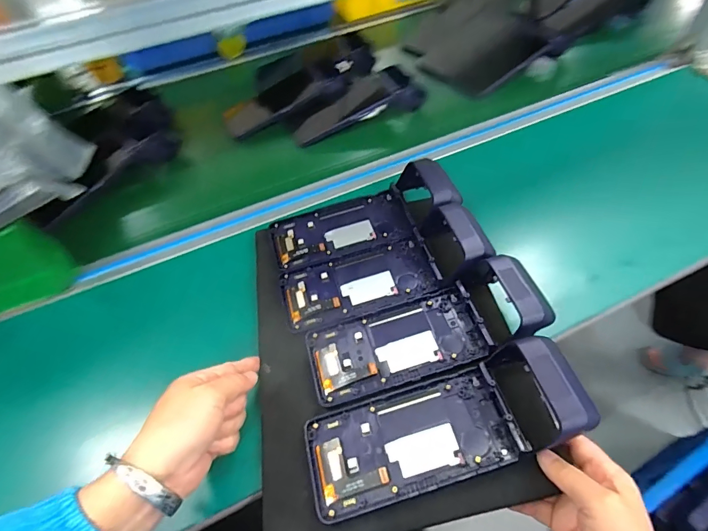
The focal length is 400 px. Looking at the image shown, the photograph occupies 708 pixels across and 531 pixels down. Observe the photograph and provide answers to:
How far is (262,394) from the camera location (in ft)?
1.25

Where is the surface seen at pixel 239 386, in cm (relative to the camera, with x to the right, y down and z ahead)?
(-9.4, 9.9, 33.5)

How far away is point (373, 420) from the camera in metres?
0.34

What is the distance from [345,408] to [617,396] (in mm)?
1095

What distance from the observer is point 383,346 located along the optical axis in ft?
1.26

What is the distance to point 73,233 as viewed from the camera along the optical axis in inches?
21.93

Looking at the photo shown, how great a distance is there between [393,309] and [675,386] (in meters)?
1.08

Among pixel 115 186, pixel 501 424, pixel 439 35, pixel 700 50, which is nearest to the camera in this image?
pixel 501 424

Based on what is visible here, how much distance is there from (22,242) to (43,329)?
0.367ft

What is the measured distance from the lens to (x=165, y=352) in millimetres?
565

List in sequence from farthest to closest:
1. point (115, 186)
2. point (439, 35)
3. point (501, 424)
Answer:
point (439, 35) > point (115, 186) > point (501, 424)

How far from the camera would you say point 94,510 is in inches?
9.89

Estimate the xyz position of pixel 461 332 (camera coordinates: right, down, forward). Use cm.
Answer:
(10.4, 6.5, 37.9)

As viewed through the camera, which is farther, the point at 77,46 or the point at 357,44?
the point at 357,44

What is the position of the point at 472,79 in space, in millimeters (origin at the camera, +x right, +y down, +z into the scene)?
(229, -358, 762)

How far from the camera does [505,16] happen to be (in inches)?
35.36

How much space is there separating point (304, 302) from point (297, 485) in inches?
6.75

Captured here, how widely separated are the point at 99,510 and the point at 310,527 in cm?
14.2

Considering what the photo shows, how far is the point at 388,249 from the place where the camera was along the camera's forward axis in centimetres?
45.7

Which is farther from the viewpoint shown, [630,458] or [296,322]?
[630,458]

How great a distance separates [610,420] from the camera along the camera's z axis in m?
1.11

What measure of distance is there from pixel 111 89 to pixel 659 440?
154.6cm

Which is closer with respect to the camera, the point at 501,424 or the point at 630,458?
the point at 501,424
